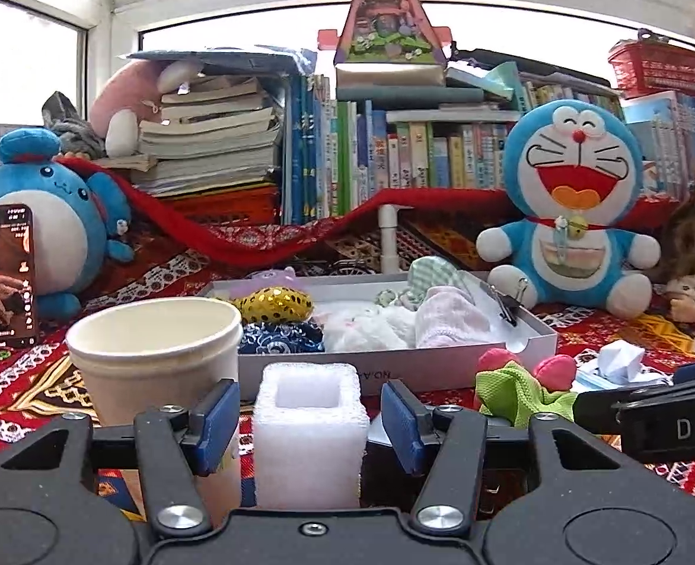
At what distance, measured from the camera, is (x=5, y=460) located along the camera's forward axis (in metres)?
0.062

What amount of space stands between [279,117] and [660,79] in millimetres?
681

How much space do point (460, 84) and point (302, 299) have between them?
428 millimetres

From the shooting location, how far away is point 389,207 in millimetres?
569

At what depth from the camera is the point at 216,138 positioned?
551 mm

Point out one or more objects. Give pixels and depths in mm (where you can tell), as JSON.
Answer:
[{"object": "phone", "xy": [2, 276], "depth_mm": 370}, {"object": "paper cup", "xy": [156, 359], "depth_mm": 142}, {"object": "blue plush", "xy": [44, 228], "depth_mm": 424}, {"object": "white foam block", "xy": [311, 442]}]

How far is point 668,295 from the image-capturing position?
1.454ft

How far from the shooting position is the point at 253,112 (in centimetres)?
54.9

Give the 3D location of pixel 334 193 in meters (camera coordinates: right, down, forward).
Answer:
(-0.017, -0.123, 0.607)

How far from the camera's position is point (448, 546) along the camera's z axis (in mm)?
55

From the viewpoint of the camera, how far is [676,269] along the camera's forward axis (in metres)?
0.436

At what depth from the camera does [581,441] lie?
8.2 cm

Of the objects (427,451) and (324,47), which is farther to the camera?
(324,47)

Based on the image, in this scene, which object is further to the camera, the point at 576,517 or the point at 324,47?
the point at 324,47

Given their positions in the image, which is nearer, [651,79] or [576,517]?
[576,517]

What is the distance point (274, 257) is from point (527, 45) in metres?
0.654

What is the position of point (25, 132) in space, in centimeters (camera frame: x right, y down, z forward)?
(-38.4, -18.3, 40.7)

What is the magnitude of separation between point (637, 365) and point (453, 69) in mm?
497
